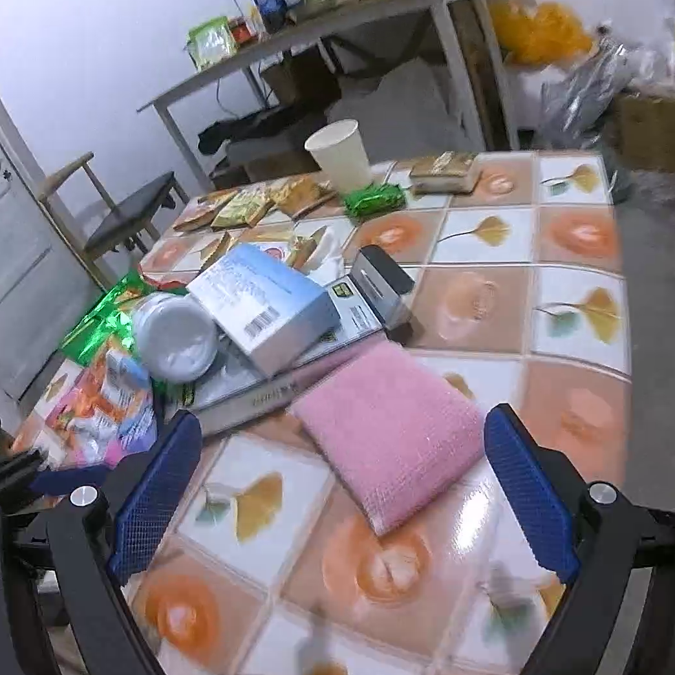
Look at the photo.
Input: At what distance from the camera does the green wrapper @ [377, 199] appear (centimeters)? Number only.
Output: 43.8
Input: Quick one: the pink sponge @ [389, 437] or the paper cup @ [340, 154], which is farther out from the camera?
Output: paper cup
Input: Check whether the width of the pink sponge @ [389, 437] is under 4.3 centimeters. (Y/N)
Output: N
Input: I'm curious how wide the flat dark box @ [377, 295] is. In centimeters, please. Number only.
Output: 3.8
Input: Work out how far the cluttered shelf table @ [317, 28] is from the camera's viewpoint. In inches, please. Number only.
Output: 31.5
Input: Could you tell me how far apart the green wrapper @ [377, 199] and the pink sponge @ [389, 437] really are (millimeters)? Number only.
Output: 302
